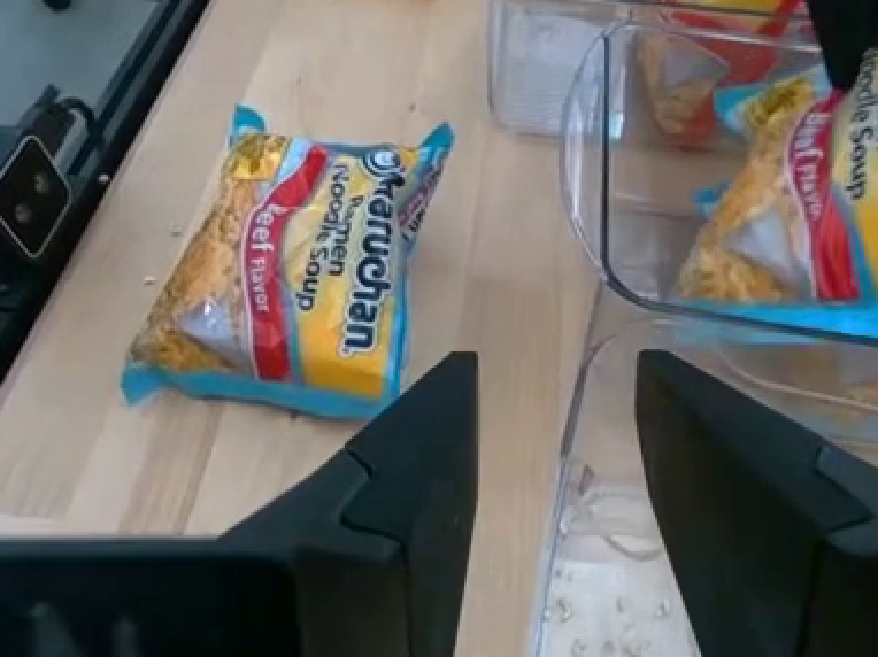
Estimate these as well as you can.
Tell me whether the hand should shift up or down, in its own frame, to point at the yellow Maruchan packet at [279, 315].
Down
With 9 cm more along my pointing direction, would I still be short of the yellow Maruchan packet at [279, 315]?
Yes
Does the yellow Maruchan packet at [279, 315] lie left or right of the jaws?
left
